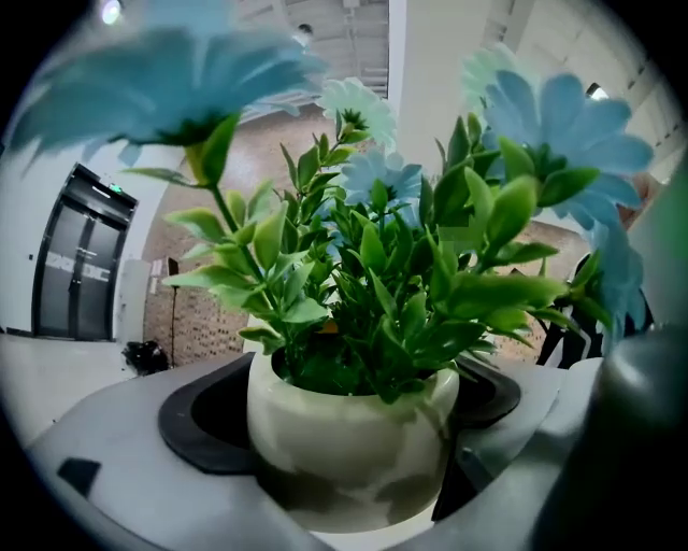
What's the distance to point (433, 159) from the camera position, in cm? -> 115
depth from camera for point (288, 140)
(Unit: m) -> 2.27
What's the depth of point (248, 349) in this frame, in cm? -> 137
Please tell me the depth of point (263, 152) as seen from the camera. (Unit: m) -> 2.26
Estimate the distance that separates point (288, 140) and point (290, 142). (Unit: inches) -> 4
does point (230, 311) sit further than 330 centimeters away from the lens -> No.
